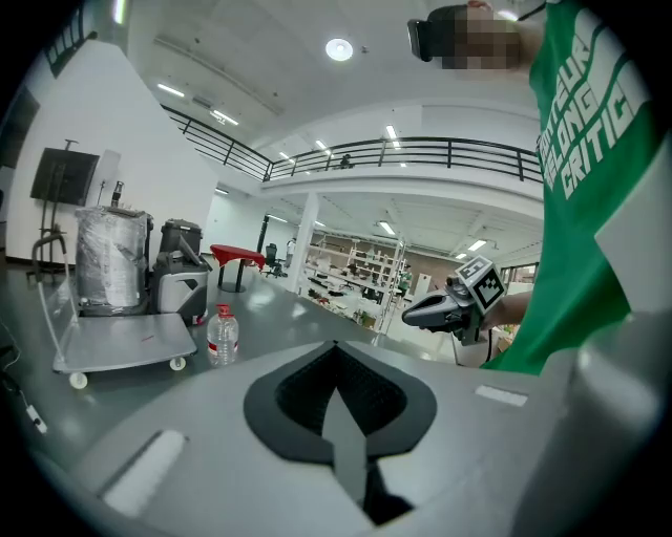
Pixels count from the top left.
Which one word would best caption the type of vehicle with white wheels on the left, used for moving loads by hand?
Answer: Trolley
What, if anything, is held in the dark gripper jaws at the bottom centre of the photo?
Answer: Nothing, as far as can be seen
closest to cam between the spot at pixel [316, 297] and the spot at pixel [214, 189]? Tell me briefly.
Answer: Looks like the spot at pixel [214, 189].
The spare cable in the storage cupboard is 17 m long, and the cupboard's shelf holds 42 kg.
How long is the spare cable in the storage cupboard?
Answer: The spare cable is 17 m long.
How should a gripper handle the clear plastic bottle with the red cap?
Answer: Grip it gently and keep it upright
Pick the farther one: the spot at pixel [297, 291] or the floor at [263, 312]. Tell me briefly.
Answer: The spot at pixel [297, 291] is deeper.
